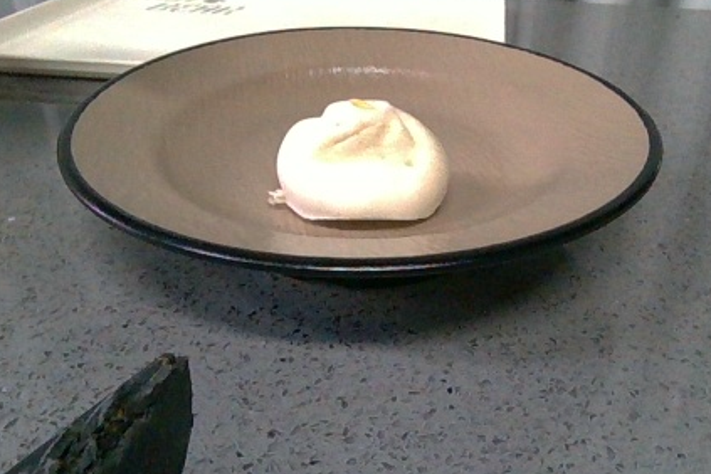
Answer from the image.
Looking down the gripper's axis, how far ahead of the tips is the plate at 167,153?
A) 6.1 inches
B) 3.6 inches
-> A) 6.1 inches
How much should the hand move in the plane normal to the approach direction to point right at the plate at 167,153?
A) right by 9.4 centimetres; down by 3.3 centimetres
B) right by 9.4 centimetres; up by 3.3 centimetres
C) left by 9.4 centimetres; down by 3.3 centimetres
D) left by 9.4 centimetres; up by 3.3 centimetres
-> C) left by 9.4 centimetres; down by 3.3 centimetres
